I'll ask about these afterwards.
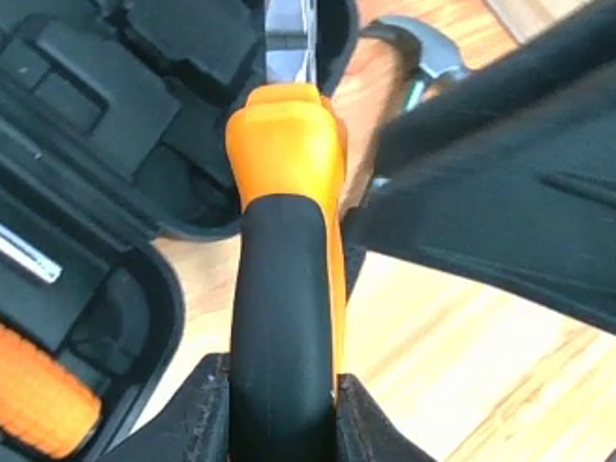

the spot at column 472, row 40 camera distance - 41 centimeters
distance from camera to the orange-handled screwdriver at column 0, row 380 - 22 centimeters
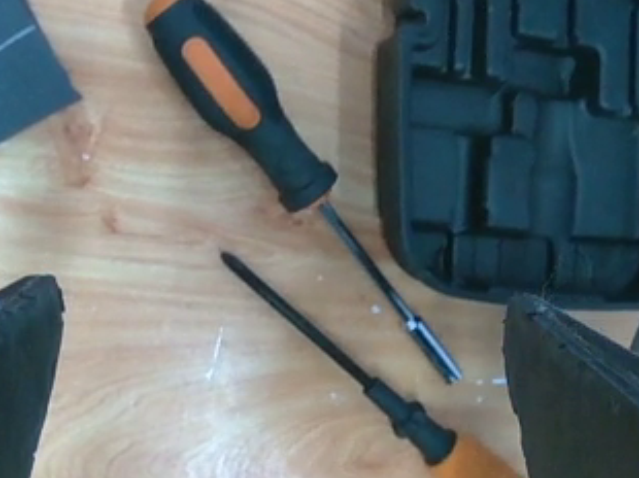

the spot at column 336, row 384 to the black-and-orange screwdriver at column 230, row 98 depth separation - 5 centimeters
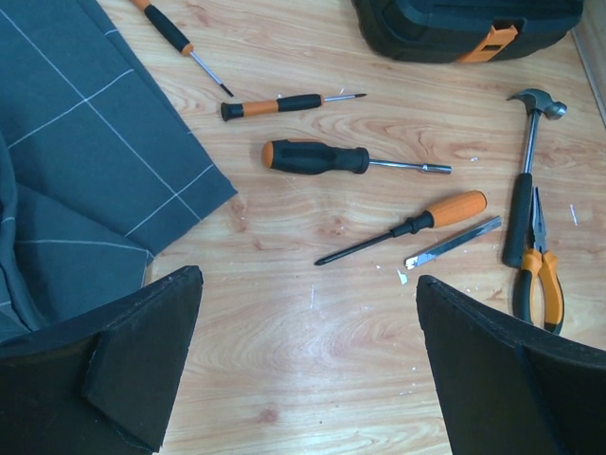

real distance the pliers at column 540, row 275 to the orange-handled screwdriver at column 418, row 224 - 17 centimeters
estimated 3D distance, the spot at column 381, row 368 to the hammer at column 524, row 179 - 26 centimeters
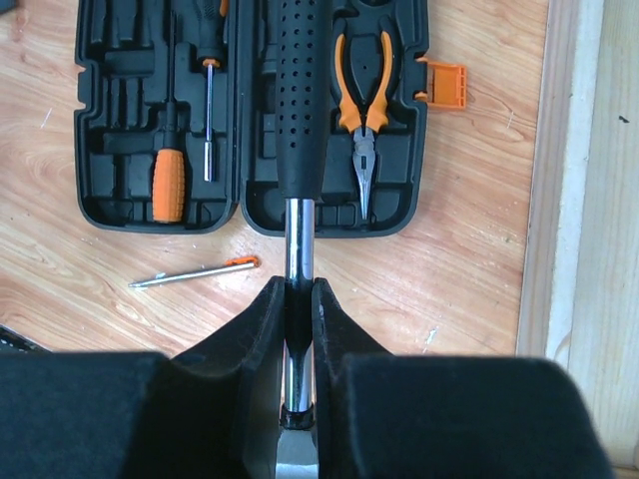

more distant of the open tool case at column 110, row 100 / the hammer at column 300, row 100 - the open tool case
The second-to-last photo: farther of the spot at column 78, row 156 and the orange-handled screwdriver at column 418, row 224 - the orange-handled screwdriver at column 418, row 224
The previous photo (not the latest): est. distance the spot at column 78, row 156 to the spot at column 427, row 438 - 39 centimeters
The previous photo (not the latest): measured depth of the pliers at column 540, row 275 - 40 centimeters
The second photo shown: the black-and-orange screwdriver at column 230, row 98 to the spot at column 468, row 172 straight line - 11 centimeters
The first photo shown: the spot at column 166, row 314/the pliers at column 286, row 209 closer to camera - the pliers at column 286, row 209
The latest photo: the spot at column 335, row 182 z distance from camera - 32 centimeters
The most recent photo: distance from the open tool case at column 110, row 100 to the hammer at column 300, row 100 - 30 centimeters
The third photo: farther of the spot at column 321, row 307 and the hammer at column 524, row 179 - the hammer at column 524, row 179
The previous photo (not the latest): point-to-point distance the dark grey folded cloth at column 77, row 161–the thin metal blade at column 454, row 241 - 34 centimeters
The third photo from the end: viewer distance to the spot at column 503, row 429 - 37 centimeters
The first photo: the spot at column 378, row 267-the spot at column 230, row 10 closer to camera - the spot at column 230, row 10
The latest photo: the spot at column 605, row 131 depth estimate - 31 centimeters
